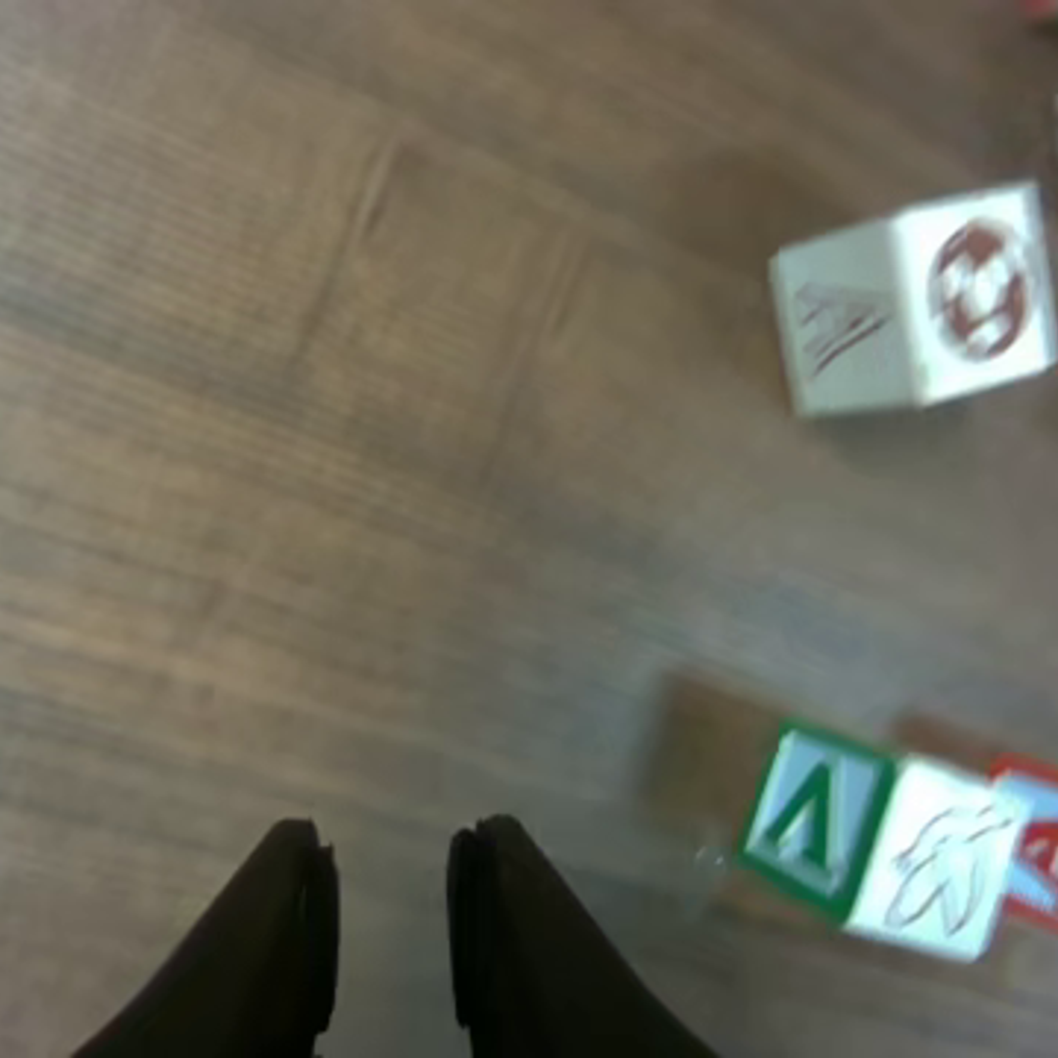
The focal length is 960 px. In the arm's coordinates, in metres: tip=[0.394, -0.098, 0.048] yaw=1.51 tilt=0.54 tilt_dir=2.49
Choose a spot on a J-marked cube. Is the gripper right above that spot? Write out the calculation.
J-marked cube: at (915, 312)
Spot straight below the gripper: (280, 735)
Error right in the picture ≈ 0.094 m
Error up in the picture ≈ 0.068 m
Picture right, in the arm's axes = (cos(yaw), sin(yaw)) = (cos(1.51), sin(1.51)) = (0.061, 0.998)
Picture up, in the arm's axes = (-sin(yaw), cos(yaw)) = (-0.998, 0.061)
Move = error right × picture right + error up × picture up = 0.094 × (0.061, 0.998) + 0.068 × (-0.998, 0.061) = (-0.062, 0.098) m
Goal = tip + move = (0.394, -0.098) + (-0.062, 0.098) = (0.332, 0.000) m
Distance to move = √((-0.062)² + 0.098²) = 0.116 m
Lined up (within 0.02 m)? 0.116 ≥ 0.02, so no
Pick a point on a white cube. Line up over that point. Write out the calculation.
White cube: at (936, 886)
Spot straight below the gripper: (280, 735)
Error right in the picture ≈ 0.104 m
Error up in the picture ≈ -0.025 m
Picture right, in the arm's axes = (cos(yaw), sin(yaw)) = (cos(1.51), sin(1.51)) = (0.061, 0.998)
Picture up, in the arm's axes = (-sin(yaw), cos(yaw)) = (-0.998, 0.061)
Move = error right × picture right + error up × picture up = 0.104 × (0.061, 0.998) + (-0.025) × (-0.998, 0.061) = (0.031, 0.102) m
Goal = tip + move = (0.394, -0.098) + (0.031, 0.102) = (0.425, 0.004) m
Distance to move = √(0.031² + 0.102²) = 0.107 m
Lined up to begin with (within 0.02 m)? 0.107 ≥ 0.02, so no
